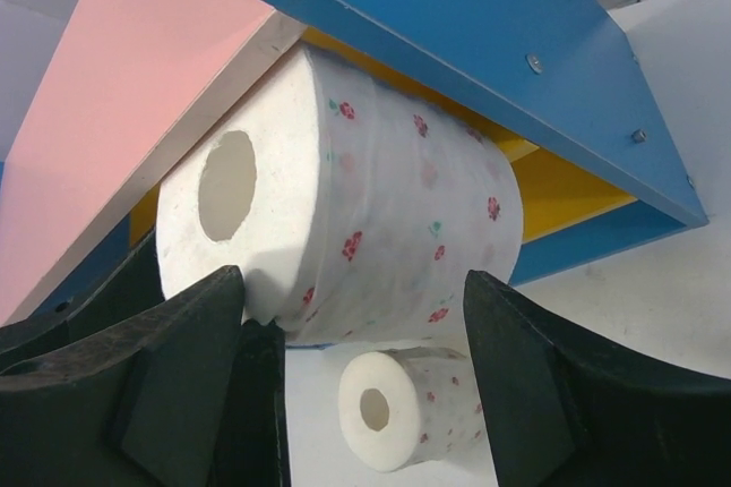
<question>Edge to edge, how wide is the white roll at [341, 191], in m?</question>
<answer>0.09 meters.</answer>
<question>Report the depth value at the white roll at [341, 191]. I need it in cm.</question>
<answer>14 centimeters.</answer>
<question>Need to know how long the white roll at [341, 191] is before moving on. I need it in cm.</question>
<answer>14 centimeters.</answer>
